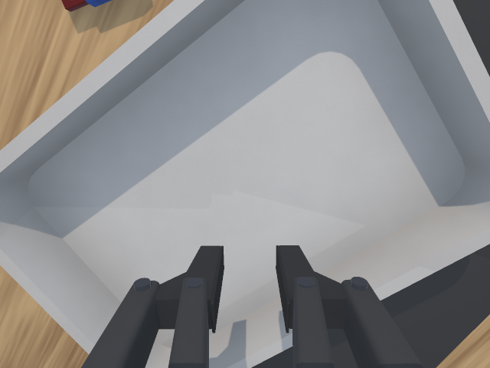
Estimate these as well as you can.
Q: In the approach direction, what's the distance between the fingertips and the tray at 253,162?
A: ~5.8 centimeters
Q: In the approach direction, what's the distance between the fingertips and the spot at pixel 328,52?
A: ~5.7 centimeters
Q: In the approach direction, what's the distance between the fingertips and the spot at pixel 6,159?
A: ~2.9 centimeters
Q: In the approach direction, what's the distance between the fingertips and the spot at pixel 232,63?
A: ~5.9 centimeters
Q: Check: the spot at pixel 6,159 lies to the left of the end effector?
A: yes
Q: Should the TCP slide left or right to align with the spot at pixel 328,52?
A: right
